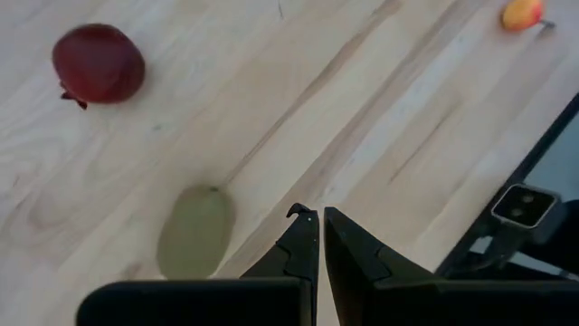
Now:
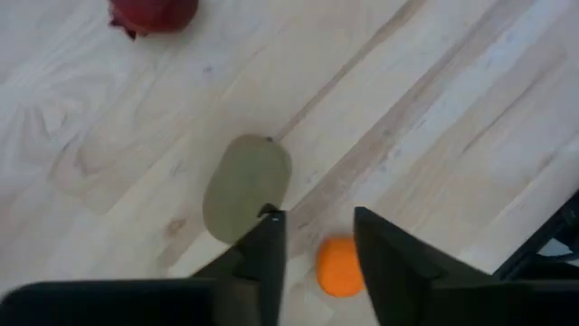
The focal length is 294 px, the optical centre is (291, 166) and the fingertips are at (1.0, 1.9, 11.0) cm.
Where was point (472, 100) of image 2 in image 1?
[393, 139]
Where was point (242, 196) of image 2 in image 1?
[191, 242]
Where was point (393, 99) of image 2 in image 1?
[325, 143]
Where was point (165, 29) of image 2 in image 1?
[113, 100]
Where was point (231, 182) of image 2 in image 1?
[181, 229]
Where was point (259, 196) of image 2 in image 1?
[205, 240]
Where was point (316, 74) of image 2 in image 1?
[256, 126]
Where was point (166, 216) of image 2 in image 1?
[121, 262]
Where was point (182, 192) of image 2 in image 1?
[135, 240]
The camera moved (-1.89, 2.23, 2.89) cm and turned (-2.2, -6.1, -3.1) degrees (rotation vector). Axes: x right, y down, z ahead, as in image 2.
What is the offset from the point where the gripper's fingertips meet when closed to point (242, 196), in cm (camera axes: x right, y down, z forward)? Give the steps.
Match in image 1: (191, 242)
Lens distortion: small
Corrected for the turn = (191, 242) rotated by (2.2, 6.1, 3.1) degrees = (222, 224)
Parallax in y = 224 - 196 = 28 px
Pixels from centre = 224 - 166 = 58 px
Depth = (focal length * move down - pixels from centre * move ahead) / parallax = (294 * 2.23 - 58 * 2.89) / 28 = (655.62 - 167.62) / 28 = 488 / 28 = 17.4 cm
Right of the camera = (x - centre x) * depth / focal length = (242 - 291) * 17.4 / 294 = -2.9 cm
Down from the camera = (y - centre y) * depth / focal length = (196 - 166) * 17.4 / 294 = 1.8 cm
Offset = (right, down, depth) - fingertips = (-2.9, 1.8, 17.4) - (1.0, 1.9, 11.0) = (-3.9, -0.1, 6.4) cm
Between the fingers? no
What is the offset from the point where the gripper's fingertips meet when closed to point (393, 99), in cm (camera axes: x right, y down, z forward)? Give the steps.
Match in image 1: (325, 143)
Lens distortion: small
Corrected for the turn = (325, 143) rotated by (2.2, 6.1, 3.1) degrees = (359, 134)
Parallax in y = 134 - 99 = 35 px
Pixels from centre = 134 - 166 = -32 px
Depth = (focal length * move down - pixels from centre * move ahead) / parallax = (294 * 2.23 - (-32) * 2.89) / 35 = (655.62 - (-92.48)) / 35 = 748.1 / 35 = 21.4 cm
Right of the camera = (x - centre x) * depth / focal length = (393 - 291) * 21.4 / 294 = 7.4 cm
Down from the camera = (y - centre y) * depth / focal length = (99 - 166) * 21.4 / 294 = -4.9 cm
Offset = (right, down, depth) - fingertips = (7.4, -4.9, 21.4) - (1.0, 1.9, 11.0) = (6.4, -6.8, 10.4) cm
Between the fingers? no
